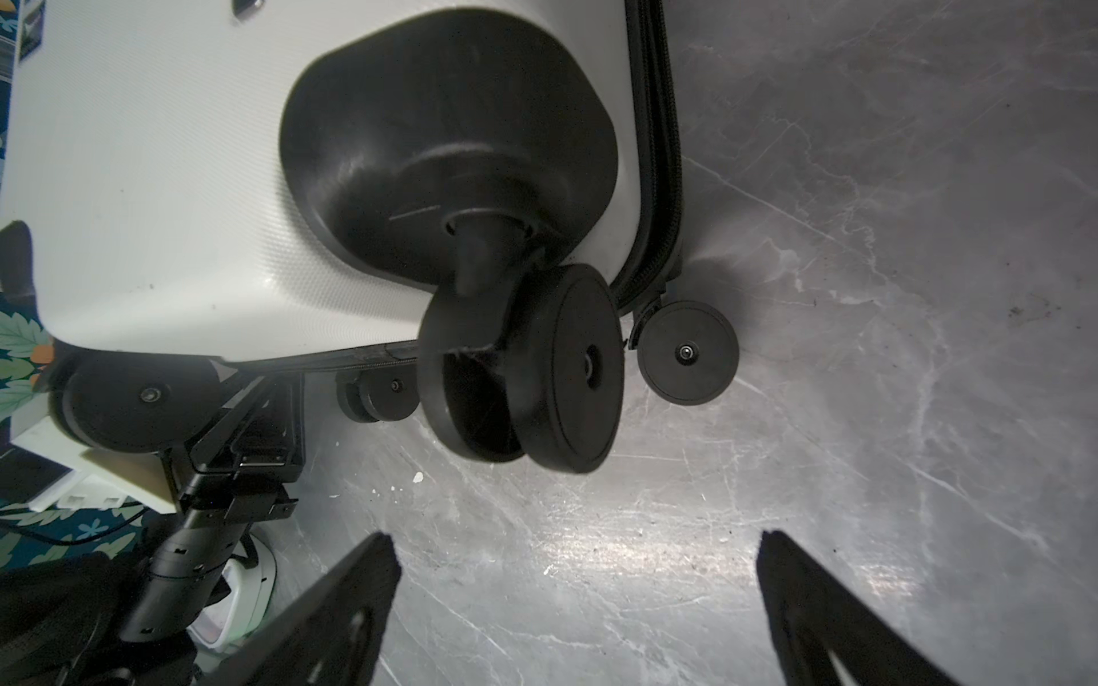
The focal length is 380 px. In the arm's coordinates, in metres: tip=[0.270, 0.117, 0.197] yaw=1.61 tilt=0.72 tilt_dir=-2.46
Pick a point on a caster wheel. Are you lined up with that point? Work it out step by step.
Caster wheel: at (688, 346)
Spot straight below the gripper: (696, 435)
Gap right in the image ≈ 0.003 m
Gap up in the image ≈ 0.054 m
Image right, in the arm's axes = (cos(yaw), sin(yaw)) = (cos(1.61), sin(1.61)) = (-0.039, 0.999)
Image up, in the arm's axes = (-sin(yaw), cos(yaw)) = (-0.999, -0.039)
Move = gap right * image right + gap up * image up = 0.003 * (-0.039, 0.999) + 0.054 * (-0.999, -0.039) = (-0.054, 0.001) m
Goal = tip + move = (0.270, 0.117) + (-0.054, 0.001) = (0.216, 0.118) m
Distance to move = sqrt((-0.054)^2 + 0.001^2) = 0.054 m
Lined up (within 0.02 m)? 0.054 >= 0.02, so no
